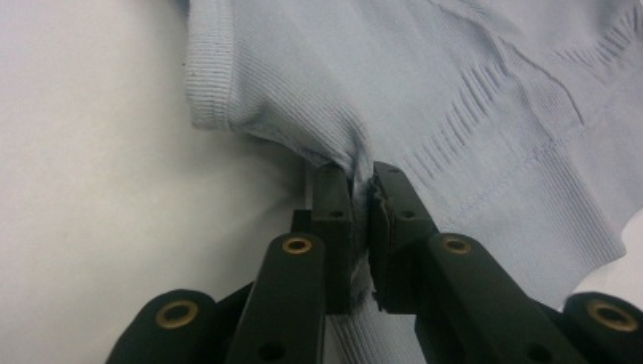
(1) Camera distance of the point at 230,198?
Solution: I'd say 13.9 cm.
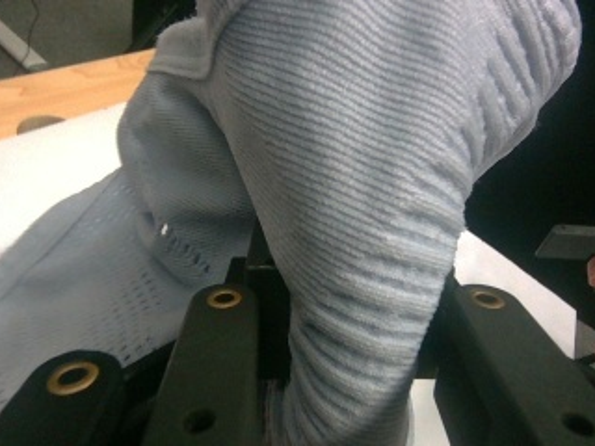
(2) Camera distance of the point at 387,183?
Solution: I'd say 6.3 cm.
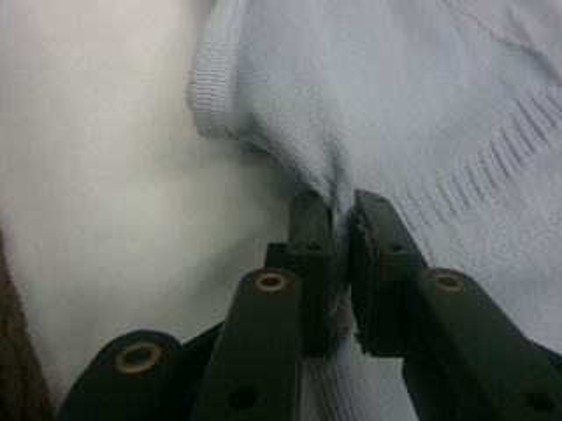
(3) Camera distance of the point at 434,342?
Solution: I'd say 6.2 cm.
